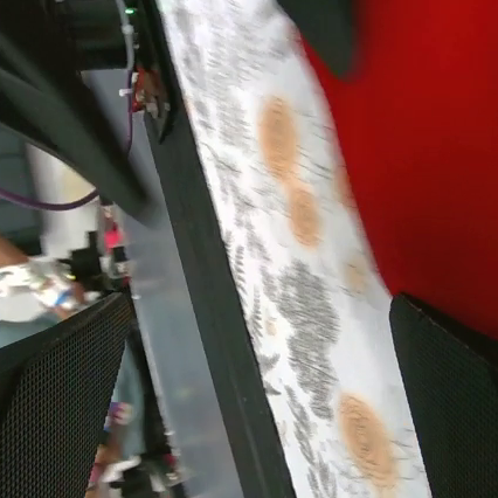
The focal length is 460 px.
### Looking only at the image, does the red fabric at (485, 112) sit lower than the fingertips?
No.

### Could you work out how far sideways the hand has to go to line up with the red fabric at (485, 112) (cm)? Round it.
Right 5 centimetres.

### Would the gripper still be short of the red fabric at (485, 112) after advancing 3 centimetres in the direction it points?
No.

